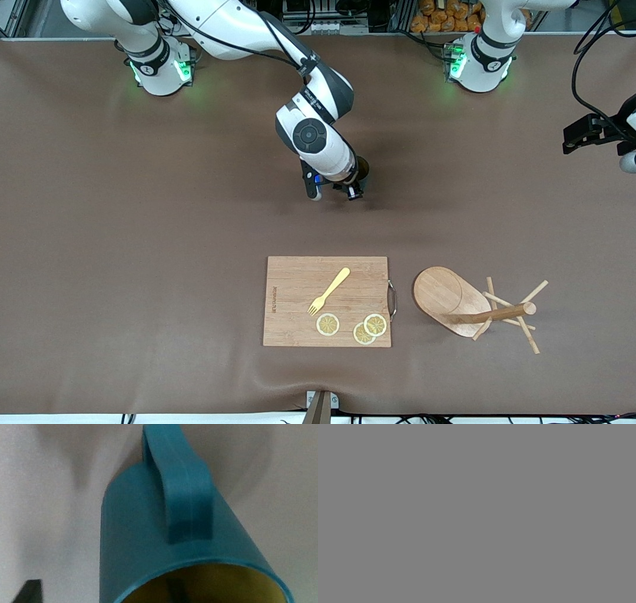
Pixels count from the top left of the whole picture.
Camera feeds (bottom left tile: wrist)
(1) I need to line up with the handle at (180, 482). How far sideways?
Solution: Right 2.9 centimetres.
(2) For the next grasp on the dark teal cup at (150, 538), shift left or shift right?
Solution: Right.
